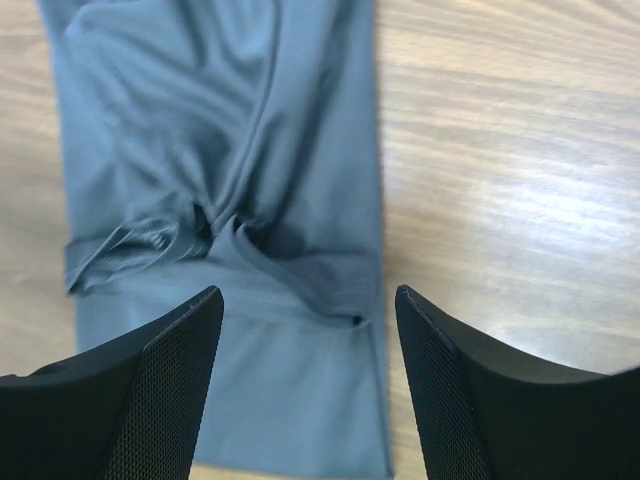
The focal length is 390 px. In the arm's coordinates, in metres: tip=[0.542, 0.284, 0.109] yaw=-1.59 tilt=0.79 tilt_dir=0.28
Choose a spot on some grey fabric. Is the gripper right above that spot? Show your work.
Grey fabric: at (218, 117)
Spot straight below the gripper: (347, 261)
Offset right in the picture ≈ -0.082 m
Offset up in the picture ≈ 0.083 m
Picture right, in the arm's axes = (cos(yaw), sin(yaw)) = (cos(-1.59), sin(-1.59)) = (-0.019, -1.000)
Picture up, in the arm's axes = (-sin(yaw), cos(yaw)) = (1.000, -0.019)
Move = offset right × picture right + offset up × picture up = -0.082 × (-0.019, -1.000) + 0.083 × (1.000, -0.019) = (0.085, 0.080) m
New position = tip + move = (0.542, 0.284) + (0.085, 0.080) = (0.627, 0.364) m
Distance to move = √(0.085² + 0.080²) = 0.117 m
Lined up (within 0.02 m)? 0.117 ≥ 0.02, so no
